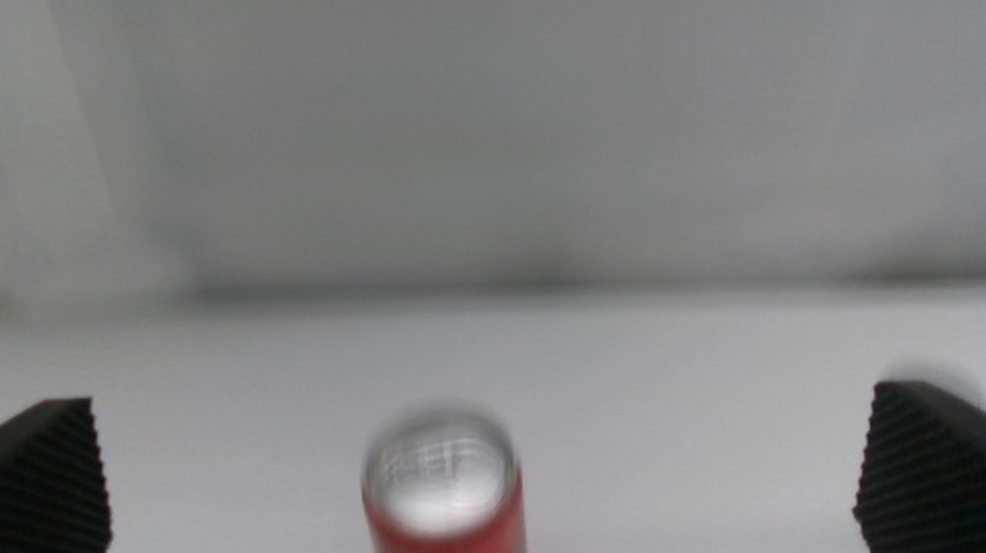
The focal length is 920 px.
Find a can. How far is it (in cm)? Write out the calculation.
Location: (444, 503)
Endpoints: (362, 488), (521, 488)
Apparent size = 521 − 362 = 159 px
True size ≈ 5.5 cm
Depth = focal length × true size ÷ apparent size = 920 × 5.5 ÷ 159 = 31.8 cm
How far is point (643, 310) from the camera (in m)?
0.598
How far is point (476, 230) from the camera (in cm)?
62.3
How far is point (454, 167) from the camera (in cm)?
59.2
